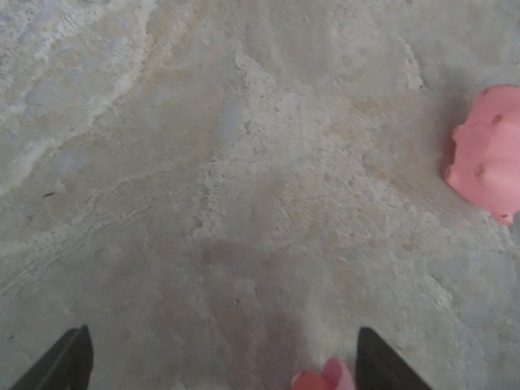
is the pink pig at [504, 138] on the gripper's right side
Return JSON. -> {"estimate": true}
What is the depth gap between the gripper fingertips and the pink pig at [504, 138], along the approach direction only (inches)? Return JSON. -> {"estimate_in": 2.1}
